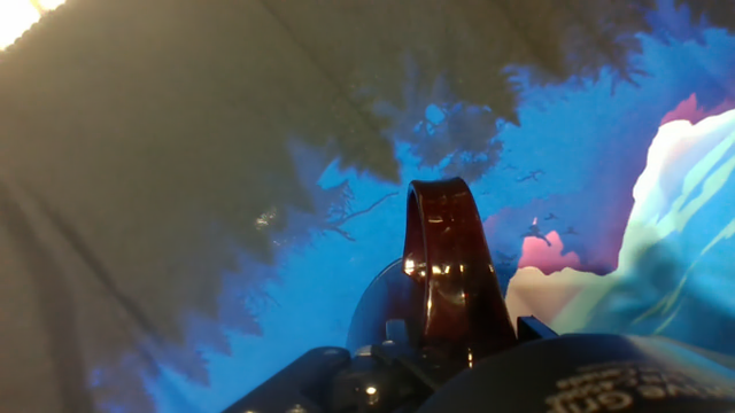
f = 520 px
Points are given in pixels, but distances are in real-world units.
Input: How far is the spot at pixel (106,272) from the spot at pixel (69,163)?
Output: 8.2 cm
Input: distance the spot at pixel (118,71) and the spot at pixel (133,365)
Output: 20.9 cm
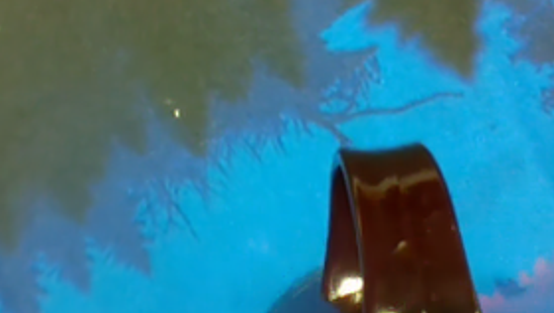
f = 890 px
Input: How far is the spot at pixel (349,119) from the spot at pixel (206,296)?
Output: 8.8 cm
Input: distance the spot at pixel (533,82) and the spot at pixel (92,8)
Output: 17.4 cm
